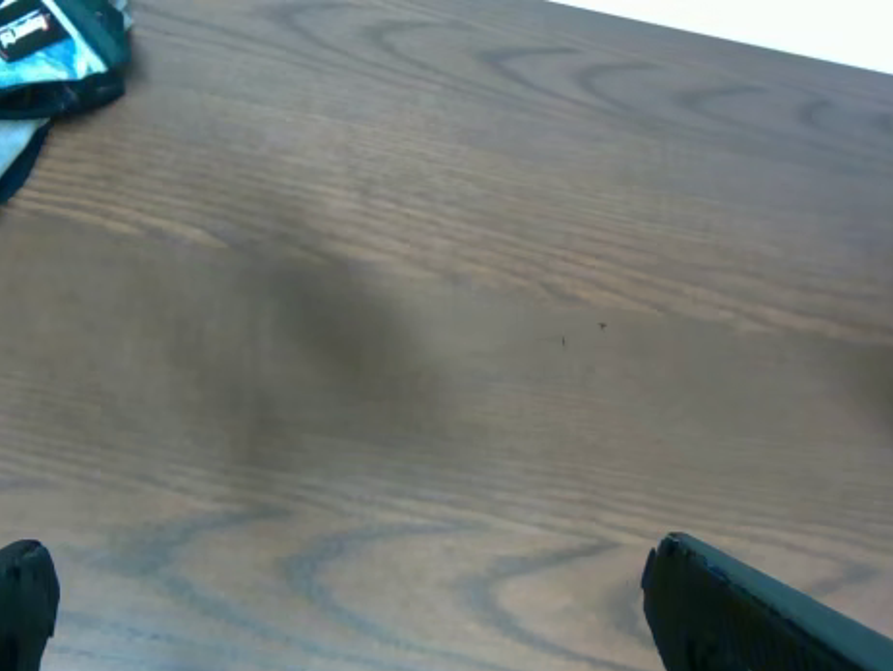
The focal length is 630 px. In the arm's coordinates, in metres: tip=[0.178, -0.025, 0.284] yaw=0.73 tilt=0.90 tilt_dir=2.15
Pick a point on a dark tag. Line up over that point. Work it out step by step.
Dark tag: pixel (20, 29)
Spot straight below the gripper: (256, 620)
Gap right in the picture ~ -0.176 m
Gap up in the picture ~ 0.337 m
Picture right, in the arm's axes = (cos(yaw), sin(yaw)) = (cos(0.73), sin(0.73)) = (0.745, 0.667)
Picture up, in the arm's axes = (-sin(yaw), cos(yaw)) = (-0.667, 0.745)
Move = gap right * picture right + gap up * picture up = -0.176 * (0.745, 0.667) + 0.337 * (-0.667, 0.745) = (-0.356, 0.134) m
Goal = tip + move = (0.178, -0.025) + (-0.356, 0.134) = (-0.178, 0.109) m
Distance to move = sqrt((-0.356)**2 + 0.134**2) = 0.380 m
Lined up before the move (within 0.02 m)? 0.380 >= 0.02, so no
